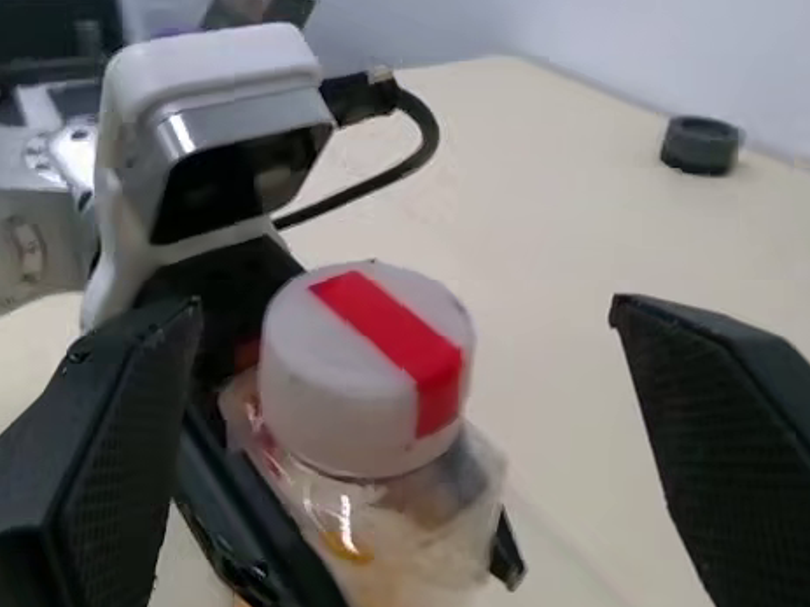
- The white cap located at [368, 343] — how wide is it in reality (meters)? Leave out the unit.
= 0.037
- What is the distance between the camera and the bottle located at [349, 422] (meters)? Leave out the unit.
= 0.116
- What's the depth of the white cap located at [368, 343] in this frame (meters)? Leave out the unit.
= 0.121
